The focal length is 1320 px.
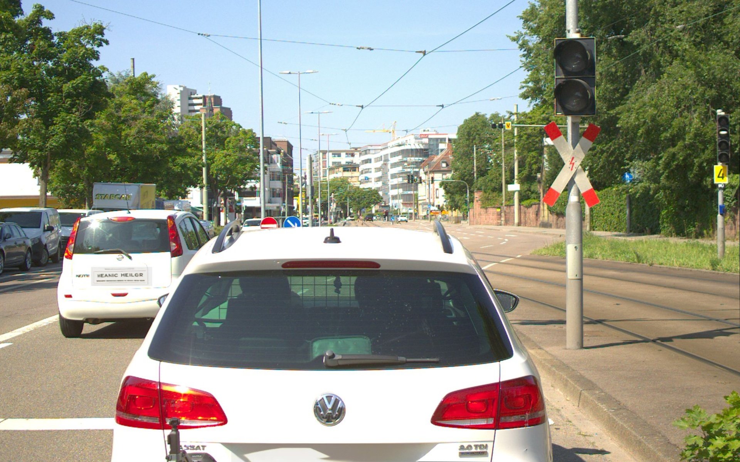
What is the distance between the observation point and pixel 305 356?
4.43m

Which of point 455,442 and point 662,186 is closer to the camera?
point 455,442

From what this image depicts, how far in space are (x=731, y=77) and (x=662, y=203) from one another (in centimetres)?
1360

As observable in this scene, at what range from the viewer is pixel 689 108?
167ft

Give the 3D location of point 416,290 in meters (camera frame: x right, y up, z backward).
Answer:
(0.17, -0.22, -4.49)

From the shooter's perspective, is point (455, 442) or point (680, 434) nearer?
point (455, 442)

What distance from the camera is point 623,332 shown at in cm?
1467

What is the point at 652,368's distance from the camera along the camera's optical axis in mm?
11332

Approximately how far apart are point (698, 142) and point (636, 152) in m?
7.69

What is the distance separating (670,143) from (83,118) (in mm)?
26203

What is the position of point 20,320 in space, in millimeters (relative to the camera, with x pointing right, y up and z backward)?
(-4949, -1334, -18823)

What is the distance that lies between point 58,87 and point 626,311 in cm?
4080

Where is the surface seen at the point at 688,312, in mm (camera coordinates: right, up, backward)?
(4241, -1132, -17426)

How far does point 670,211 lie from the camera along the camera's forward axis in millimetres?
61548

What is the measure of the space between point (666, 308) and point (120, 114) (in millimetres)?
48263

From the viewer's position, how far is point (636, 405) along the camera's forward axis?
921cm

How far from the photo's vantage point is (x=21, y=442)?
8.68m

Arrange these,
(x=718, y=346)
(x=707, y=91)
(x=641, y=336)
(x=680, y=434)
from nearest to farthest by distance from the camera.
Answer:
1. (x=680, y=434)
2. (x=718, y=346)
3. (x=641, y=336)
4. (x=707, y=91)

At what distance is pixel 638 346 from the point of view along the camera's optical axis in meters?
13.2

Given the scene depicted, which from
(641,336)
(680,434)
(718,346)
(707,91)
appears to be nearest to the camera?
(680,434)

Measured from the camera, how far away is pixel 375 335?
4.54m

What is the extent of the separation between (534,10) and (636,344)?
154 ft

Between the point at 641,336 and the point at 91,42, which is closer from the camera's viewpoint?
the point at 641,336
